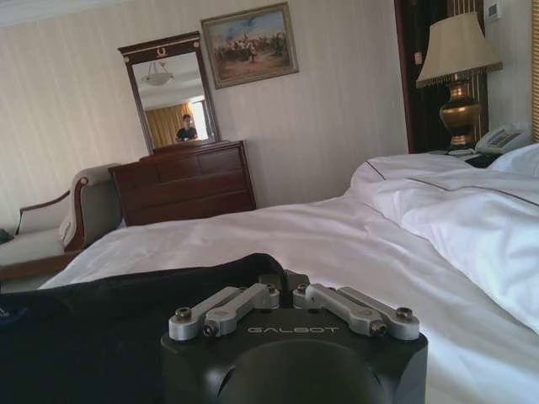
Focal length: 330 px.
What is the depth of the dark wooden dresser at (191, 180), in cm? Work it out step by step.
True size ≈ 113.7 cm
Opposite edges: (118, 193), (249, 171)
Apparent size = √((249 - 118)² + (193 - 171)²) = 133 px
Distance from the camera = focal length · true size / apparent size = 330 · 113.7 / 133 = 282.1 cm
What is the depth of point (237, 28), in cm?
297.8
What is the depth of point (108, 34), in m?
2.971
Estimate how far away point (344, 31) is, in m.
3.005
